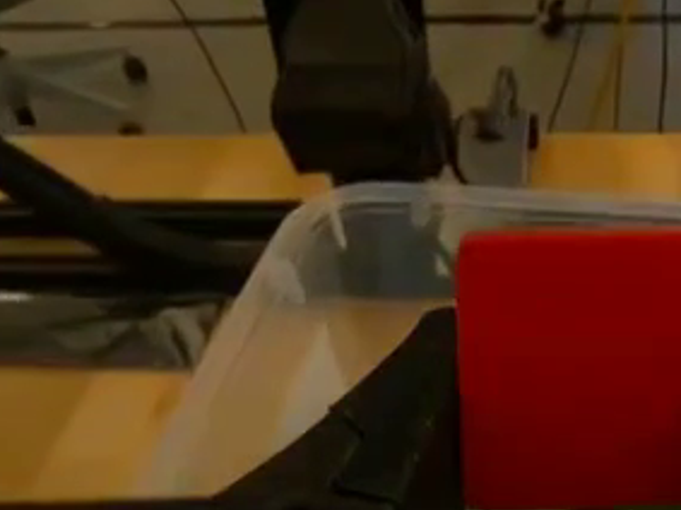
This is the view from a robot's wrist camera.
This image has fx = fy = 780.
pixel (256, 109) z distance from camera	2.25 meters.
the flat-faced red plastic block at (597, 364) or pixel (436, 1) in front	The flat-faced red plastic block at (597, 364).
pixel (232, 147) depth estimate	0.65 meters.
pixel (535, 58) depth estimate	2.28 meters.
d(pixel (646, 181), the flat-faced red plastic block at (597, 364))	0.49 meters.
depth of pixel (597, 42)	2.31 meters.
pixel (256, 109) to pixel (535, 58) straight line	0.84 meters.
